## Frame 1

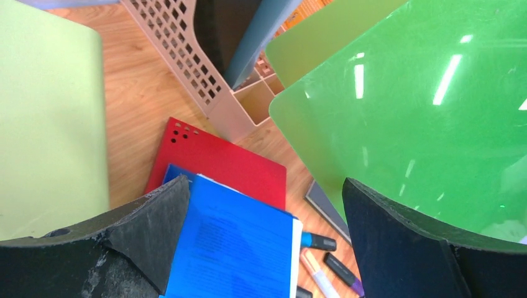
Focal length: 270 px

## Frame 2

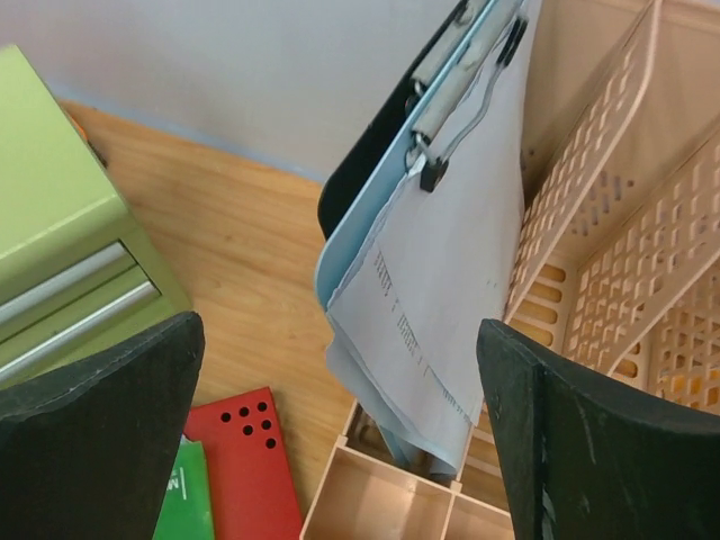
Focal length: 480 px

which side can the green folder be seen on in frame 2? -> left
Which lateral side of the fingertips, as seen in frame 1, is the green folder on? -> right
